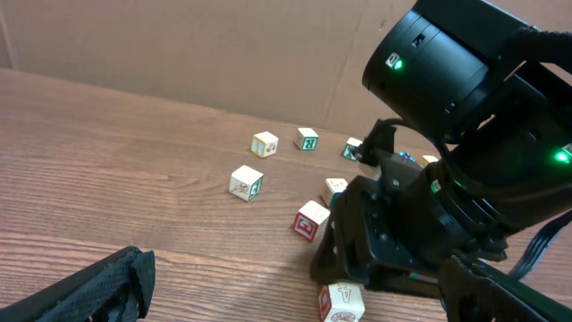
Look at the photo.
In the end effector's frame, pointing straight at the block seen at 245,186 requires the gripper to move down.
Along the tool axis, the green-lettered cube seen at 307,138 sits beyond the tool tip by 409 millimeters.
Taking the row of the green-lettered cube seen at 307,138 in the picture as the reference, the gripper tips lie below it.
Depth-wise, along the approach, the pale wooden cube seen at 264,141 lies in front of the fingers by 355 millimeters.
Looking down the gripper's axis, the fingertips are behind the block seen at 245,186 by 240 millimeters.
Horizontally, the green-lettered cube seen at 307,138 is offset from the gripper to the right.
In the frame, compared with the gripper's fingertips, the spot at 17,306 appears lower.
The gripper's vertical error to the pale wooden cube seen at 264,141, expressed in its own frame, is 101 millimeters down.
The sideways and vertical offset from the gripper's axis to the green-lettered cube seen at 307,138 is 35 millimeters right and 116 millimeters down.
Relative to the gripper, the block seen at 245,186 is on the left.
